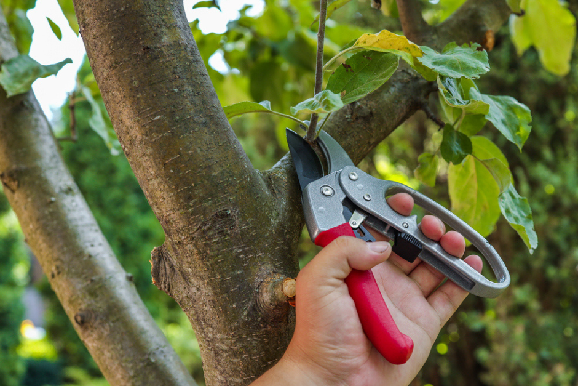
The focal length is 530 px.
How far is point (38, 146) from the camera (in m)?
0.575
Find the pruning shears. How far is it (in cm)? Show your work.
Pixel: (370, 209)
Edges: (286, 133), (479, 295)
Span in pixels = sqrt((479 - 286)**2 + (295 - 133)**2) = 252 px
Actual span ~ 21.0 cm
Depth = focal length * actual span / span in pixels = 530 * 21.0 / 252 = 44.2 cm
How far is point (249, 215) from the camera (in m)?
0.380
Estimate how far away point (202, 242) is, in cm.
37.2
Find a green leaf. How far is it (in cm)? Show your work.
Pixel: (254, 109)
Edges: (224, 106), (307, 125)
Span in pixels = sqrt((307 - 224)**2 + (125 - 106)**2) = 85 px
Actual span ~ 6.7 cm
Depth = focal length * actual span / span in pixels = 530 * 6.7 / 85 = 41.8 cm
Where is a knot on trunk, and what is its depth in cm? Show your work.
Pixel: (163, 269)
Edges: (159, 245), (166, 293)
Span in pixels = sqrt((166 - 159)**2 + (293 - 245)**2) = 49 px
Actual span ~ 3.7 cm
Depth = focal length * actual span / span in pixels = 530 * 3.7 / 49 = 40.0 cm
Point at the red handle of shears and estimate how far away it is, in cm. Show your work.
Pixel: (372, 307)
Edges: (331, 228), (402, 363)
Span in pixels = sqrt((402 - 331)**2 + (363 - 228)**2) = 153 px
Actual span ~ 11.1 cm
Depth = focal length * actual span / span in pixels = 530 * 11.1 / 153 = 38.5 cm
